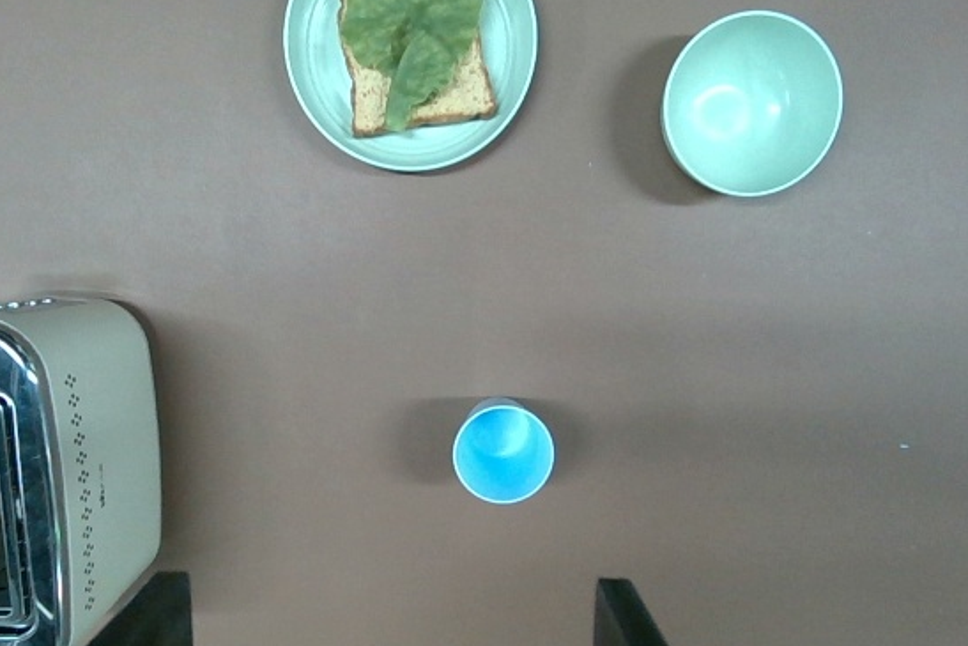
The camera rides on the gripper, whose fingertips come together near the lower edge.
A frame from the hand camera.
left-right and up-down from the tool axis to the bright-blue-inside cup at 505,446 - 68 mm right, 54 mm down
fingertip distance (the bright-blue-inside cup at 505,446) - 438 mm
